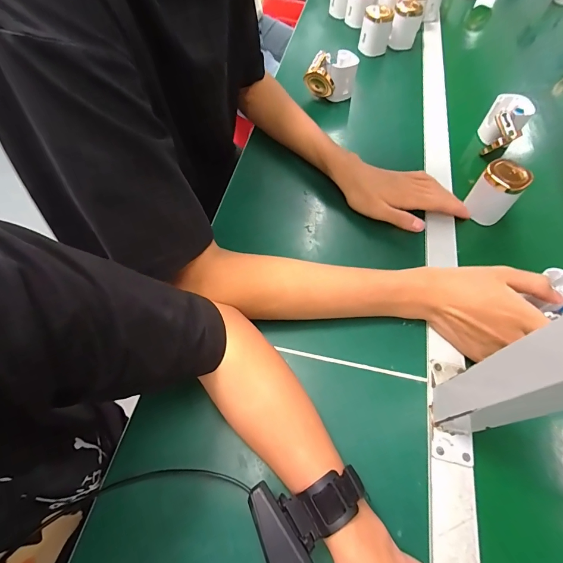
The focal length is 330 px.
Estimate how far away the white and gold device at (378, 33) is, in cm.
71.4
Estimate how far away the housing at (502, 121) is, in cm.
55.2
